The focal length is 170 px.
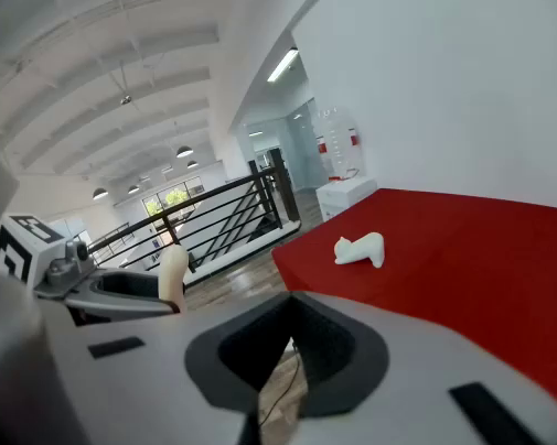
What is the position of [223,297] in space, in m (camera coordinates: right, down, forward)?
(-0.650, 0.894, 1.855)

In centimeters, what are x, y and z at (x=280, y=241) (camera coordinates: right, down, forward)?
(3.3, 29.8, 256.2)

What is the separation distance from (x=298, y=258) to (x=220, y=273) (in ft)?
6.729

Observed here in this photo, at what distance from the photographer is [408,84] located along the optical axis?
1.632ft

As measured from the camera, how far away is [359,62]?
0.629m

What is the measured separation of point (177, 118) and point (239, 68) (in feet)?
12.617

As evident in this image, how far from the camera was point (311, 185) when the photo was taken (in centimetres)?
510.8

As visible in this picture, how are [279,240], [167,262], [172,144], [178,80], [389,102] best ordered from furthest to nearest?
[172,144] → [178,80] → [279,240] → [389,102] → [167,262]

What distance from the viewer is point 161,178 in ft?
17.402

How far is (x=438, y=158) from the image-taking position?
1.852ft

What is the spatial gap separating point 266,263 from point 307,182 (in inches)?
147.12

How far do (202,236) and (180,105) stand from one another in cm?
414.5

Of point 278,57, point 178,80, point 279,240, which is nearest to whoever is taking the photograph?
point 278,57

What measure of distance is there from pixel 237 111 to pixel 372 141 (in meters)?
2.605

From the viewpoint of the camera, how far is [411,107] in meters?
0.552

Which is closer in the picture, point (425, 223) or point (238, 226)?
point (425, 223)

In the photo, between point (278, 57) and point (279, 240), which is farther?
point (279, 240)

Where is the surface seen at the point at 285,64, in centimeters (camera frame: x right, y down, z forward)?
(9.3, -308.8, 245.8)

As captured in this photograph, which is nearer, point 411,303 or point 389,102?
point 411,303

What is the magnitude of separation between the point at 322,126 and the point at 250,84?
1599mm

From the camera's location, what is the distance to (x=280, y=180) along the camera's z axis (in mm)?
2379

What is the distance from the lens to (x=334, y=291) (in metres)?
0.424

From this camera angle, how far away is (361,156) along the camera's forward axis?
0.975 meters
